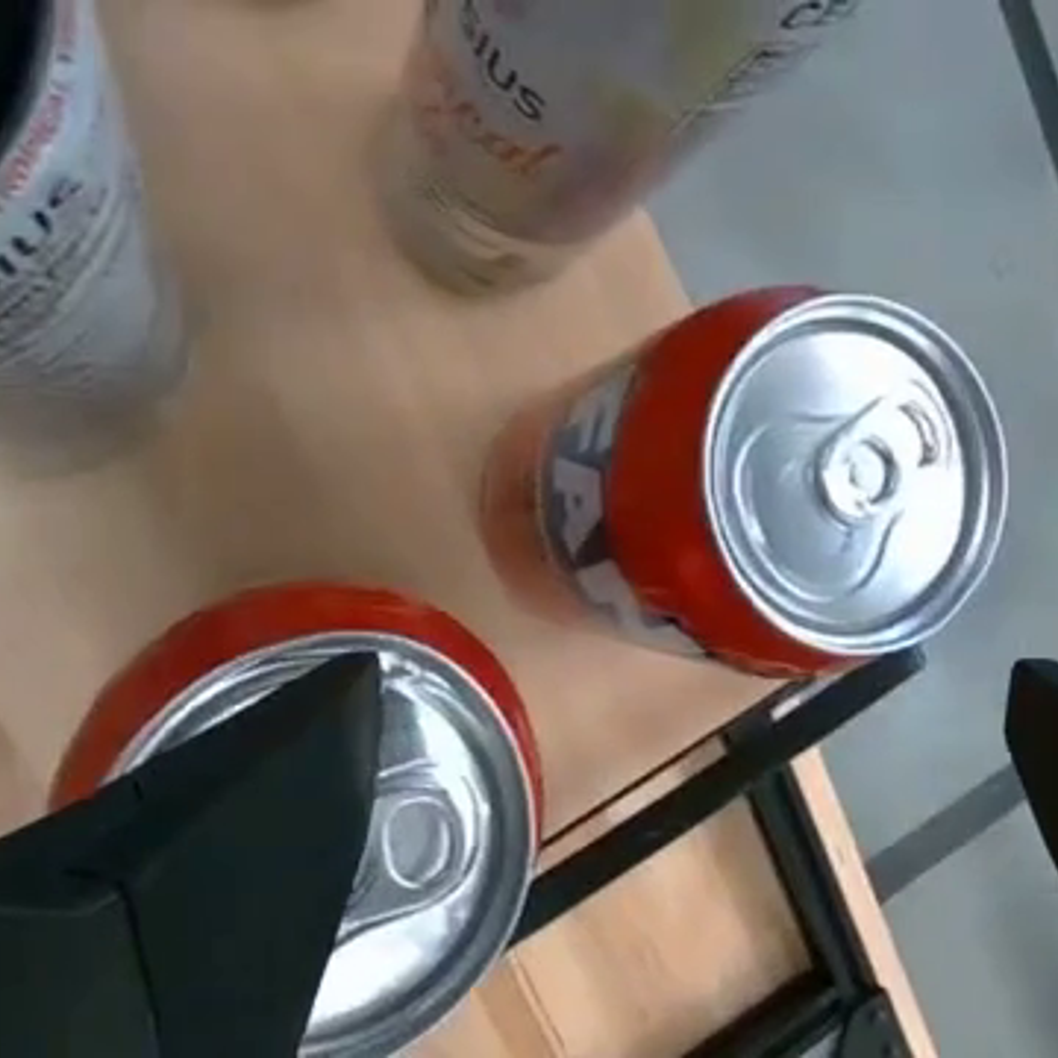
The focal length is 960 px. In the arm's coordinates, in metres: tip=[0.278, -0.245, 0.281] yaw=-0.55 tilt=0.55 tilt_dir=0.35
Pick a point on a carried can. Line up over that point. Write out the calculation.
Carried can: pixel (745, 489)
Where the gripper would land: (465, 635)
Error right in the image ≈ 0.017 m
Error up in the image ≈ 0.027 m
Image right, in the arm's axes = (cos(yaw), sin(yaw)) = (cos(-0.55), sin(-0.55)) = (0.853, -0.523)
Image up, in the arm's axes = (-sin(yaw), cos(yaw)) = (0.523, 0.853)
Move = error right × image right + error up × image up = 0.017 × (0.853, -0.523) + 0.027 × (0.523, 0.853) = (0.029, 0.014) m
Goal = tip + move = (0.278, -0.245) + (0.029, 0.014) = (0.307, -0.231) m
Length of the move = √(0.029² + 0.014²) = 0.032 m
Lined up already (within 0.02 m)? 0.032 ≥ 0.02, so no
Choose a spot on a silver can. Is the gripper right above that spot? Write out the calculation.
Silver can: pixel (568, 92)
Where the gripper would land: (465, 635)
Error right in the image ≈ -0.008 m, ignoring height (the point only appears right of the landing spot because of the viewpoint)
Error up in the image ≈ 0.086 m
Image right, in the arm's axes = (cos(yaw), sin(yaw)) = (cos(-0.55), sin(-0.55)) = (0.853, -0.523)
Image up, in the arm's axes = (-sin(yaw), cos(yaw)) = (0.523, 0.853)
Move = error right × image right + error up × image up = -0.008 × (0.853, -0.523) + 0.086 × (0.523, 0.853) = (0.038, 0.078) m
Goal = tip + move = (0.278, -0.245) + (0.038, 0.078) = (0.316, -0.167) m
Length of the move = √(0.038² + 0.078²) = 0.087 m
Lined up (within 0.02 m)? 0.087 ≥ 0.02, so no
